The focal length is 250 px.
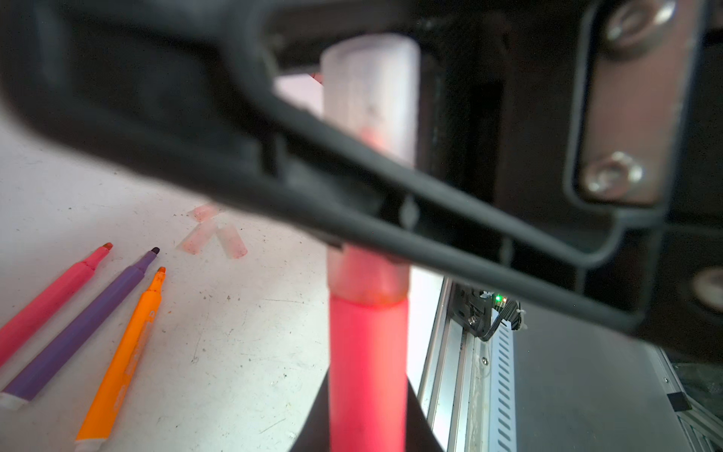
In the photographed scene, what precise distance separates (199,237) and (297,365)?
16.3 cm

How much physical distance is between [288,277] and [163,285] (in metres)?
0.115

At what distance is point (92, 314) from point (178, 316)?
54mm

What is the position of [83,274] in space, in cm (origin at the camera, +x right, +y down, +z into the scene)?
(-22.7, 4.0, 20.4)

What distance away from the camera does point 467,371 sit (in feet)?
1.068

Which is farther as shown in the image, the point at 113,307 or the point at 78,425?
the point at 113,307

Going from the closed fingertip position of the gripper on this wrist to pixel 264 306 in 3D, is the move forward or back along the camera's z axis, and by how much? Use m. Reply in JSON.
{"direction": "forward", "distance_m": 0.168}

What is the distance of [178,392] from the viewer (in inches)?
7.72

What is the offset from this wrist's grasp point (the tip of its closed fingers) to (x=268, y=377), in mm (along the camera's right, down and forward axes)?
(-86, 81, 134)

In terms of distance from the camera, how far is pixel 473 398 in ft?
1.004

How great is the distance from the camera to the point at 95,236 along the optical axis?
0.761 feet

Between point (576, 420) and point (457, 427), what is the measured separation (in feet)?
0.711

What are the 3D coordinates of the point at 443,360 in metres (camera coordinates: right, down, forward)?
(0.100, 0.164, 0.321)

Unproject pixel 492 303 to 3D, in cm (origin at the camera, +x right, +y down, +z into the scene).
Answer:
(20.8, 12.5, 41.2)

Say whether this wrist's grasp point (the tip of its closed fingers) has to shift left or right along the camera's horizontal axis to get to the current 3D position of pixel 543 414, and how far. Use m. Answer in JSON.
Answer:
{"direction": "right", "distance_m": 0.240}

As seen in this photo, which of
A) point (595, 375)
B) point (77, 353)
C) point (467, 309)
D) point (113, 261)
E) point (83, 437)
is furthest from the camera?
point (595, 375)

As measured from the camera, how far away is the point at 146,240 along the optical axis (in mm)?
249

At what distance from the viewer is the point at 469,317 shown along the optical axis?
14.56 inches

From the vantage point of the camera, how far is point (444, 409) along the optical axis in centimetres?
28.4

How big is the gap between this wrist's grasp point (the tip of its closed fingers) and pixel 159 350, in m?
0.206

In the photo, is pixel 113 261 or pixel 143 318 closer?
pixel 143 318

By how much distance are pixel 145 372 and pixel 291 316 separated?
0.388 feet

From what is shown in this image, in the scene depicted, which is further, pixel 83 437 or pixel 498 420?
pixel 498 420

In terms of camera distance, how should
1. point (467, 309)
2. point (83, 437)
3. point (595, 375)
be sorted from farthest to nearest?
1. point (595, 375)
2. point (467, 309)
3. point (83, 437)

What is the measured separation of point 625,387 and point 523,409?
287 mm

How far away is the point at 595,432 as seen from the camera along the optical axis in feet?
1.167

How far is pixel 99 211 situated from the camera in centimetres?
24.5
